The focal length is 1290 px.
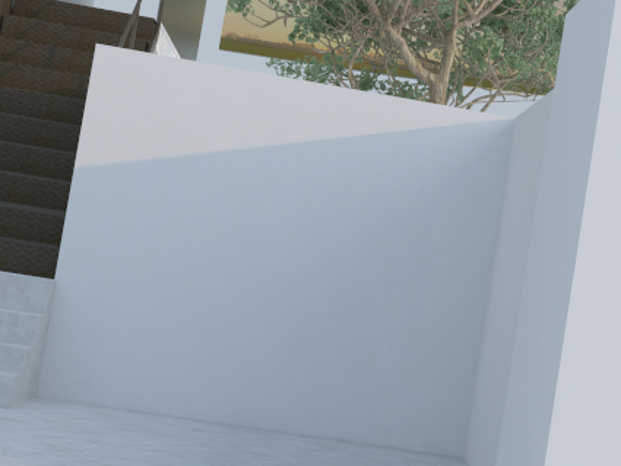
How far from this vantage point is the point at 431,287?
835cm

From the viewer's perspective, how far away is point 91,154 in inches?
330

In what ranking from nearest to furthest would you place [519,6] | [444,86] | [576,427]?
[576,427], [444,86], [519,6]

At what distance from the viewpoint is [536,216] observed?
17.2 ft

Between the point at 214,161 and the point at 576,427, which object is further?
the point at 214,161

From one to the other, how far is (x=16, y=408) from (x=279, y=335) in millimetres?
1666

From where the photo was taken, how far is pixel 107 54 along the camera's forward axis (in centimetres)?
840

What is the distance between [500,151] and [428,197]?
566 millimetres

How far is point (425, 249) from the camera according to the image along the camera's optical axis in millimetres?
8364

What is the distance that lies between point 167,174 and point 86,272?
2.59 ft

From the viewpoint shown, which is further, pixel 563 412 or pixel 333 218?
pixel 333 218

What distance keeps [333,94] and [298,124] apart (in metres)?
0.30

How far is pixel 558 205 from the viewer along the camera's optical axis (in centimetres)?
481

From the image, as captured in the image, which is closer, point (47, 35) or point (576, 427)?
point (576, 427)

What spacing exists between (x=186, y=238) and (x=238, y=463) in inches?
82.4

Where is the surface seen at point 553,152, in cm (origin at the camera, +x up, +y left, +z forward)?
(32, -97, 512)

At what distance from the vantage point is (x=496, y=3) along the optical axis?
10658 mm

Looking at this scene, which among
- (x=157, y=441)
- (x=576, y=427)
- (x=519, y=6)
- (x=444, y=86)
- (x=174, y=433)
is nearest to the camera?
(x=576, y=427)

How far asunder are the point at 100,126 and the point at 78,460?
2.90 metres

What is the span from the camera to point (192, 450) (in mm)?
6892

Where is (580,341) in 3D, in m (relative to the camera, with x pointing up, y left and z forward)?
(-0.37, -0.92, 4.33)

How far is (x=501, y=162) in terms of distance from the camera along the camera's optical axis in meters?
8.39

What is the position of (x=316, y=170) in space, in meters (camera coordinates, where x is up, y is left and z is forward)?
(0.40, -0.04, 8.38)
